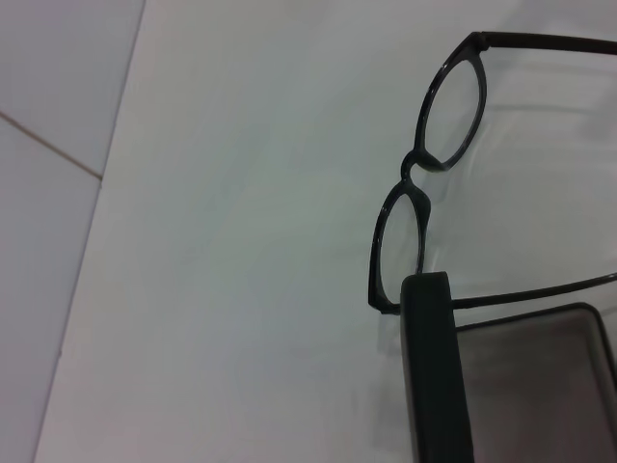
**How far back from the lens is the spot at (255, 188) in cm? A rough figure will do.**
In this image, the depth of the spot at (255, 188) is roughly 39 cm.

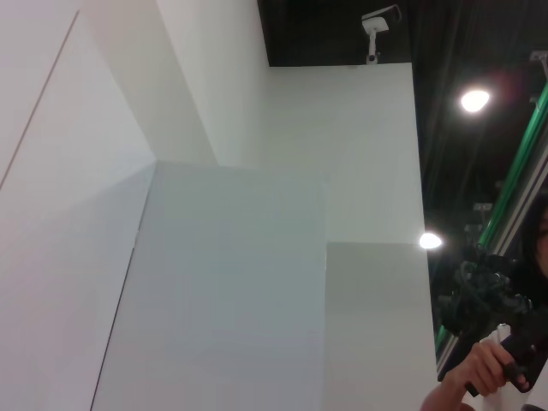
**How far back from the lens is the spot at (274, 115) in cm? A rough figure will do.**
In this image, the depth of the spot at (274, 115) is roughly 249 cm.

